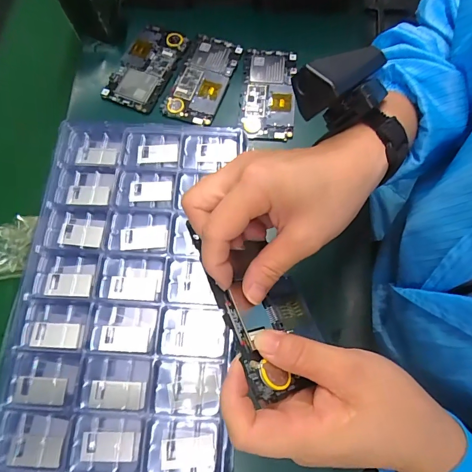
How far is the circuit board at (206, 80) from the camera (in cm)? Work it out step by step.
Endpoints: (219, 39), (183, 121)
True size: about 11.1 cm
Size in the image = sqrt((219 - 183)^2 + (121 - 39)^2) = 90 px
Focal length: about 360 px
Depth = focal length * true size / size in the image = 360 * 11.1 / 90 = 44.4 cm
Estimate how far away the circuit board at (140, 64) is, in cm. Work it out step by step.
Endpoints: (166, 30), (123, 106)
True size: about 10.8 cm
Size in the image = sqrt((166 - 123)^2 + (106 - 30)^2) = 87 px
Depth = focal length * true size / size in the image = 360 * 10.8 / 87 = 44.7 cm
